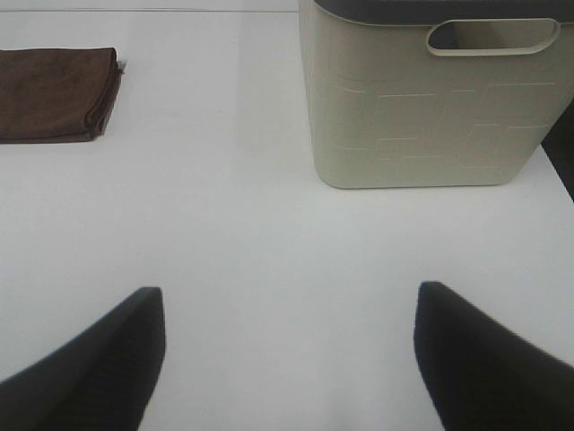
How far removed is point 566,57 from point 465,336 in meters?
0.327

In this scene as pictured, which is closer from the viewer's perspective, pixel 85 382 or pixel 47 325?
pixel 85 382

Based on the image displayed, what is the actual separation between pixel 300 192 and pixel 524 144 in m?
0.214

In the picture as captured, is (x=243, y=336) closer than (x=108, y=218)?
Yes

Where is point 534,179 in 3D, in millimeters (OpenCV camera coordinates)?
(261, -22, 477)

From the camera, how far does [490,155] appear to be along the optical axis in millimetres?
425

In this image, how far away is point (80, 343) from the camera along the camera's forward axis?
0.088 m

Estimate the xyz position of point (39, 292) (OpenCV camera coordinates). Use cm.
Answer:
(-21.2, 7.9, 38.9)

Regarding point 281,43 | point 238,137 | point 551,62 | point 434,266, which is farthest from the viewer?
point 281,43

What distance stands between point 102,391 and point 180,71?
56.5 cm

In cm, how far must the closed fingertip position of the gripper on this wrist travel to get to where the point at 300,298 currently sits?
27.2

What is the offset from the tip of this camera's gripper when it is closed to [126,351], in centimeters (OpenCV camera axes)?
(-3.3, 0.0, -2.7)

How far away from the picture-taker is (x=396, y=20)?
0.998 feet

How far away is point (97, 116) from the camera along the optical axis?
51.7 cm

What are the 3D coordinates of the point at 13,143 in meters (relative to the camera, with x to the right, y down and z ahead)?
(-0.305, -0.063, 0.505)

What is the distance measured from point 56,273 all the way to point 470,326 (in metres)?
0.394

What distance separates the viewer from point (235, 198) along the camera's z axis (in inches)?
18.05

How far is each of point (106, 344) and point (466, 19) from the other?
308 mm

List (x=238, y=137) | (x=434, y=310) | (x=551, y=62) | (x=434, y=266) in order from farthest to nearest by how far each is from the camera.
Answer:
(x=238, y=137)
(x=434, y=266)
(x=551, y=62)
(x=434, y=310)

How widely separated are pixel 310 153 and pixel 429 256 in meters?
0.170

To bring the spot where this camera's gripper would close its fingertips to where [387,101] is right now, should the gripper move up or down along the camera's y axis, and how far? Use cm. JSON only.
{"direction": "up", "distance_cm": 11.1}

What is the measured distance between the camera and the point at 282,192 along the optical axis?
46.4 cm

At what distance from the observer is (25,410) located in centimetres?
6.5

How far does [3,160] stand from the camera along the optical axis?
1.603ft

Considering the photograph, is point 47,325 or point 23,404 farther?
point 47,325

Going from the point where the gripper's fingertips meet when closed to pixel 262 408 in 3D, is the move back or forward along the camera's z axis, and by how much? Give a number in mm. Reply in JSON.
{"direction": "forward", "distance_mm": 210}

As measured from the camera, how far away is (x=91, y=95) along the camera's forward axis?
1.741 ft
